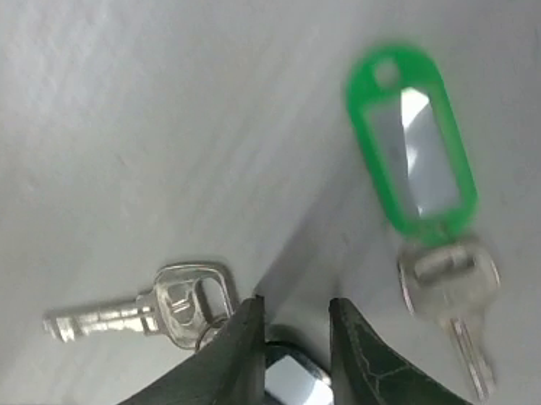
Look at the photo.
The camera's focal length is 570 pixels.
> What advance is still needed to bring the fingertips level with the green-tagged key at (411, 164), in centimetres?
1.8 centimetres
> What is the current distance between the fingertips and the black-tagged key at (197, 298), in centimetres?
2.7 centimetres
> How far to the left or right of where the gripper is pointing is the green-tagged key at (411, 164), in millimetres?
right by 27 millimetres
